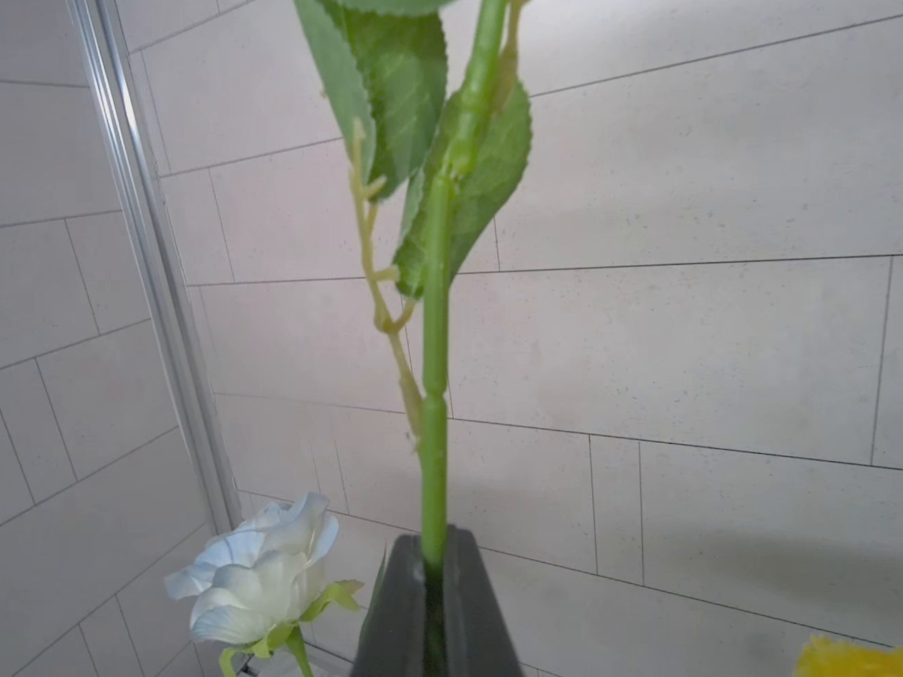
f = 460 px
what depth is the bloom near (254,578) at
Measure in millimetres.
201
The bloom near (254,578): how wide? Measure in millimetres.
47
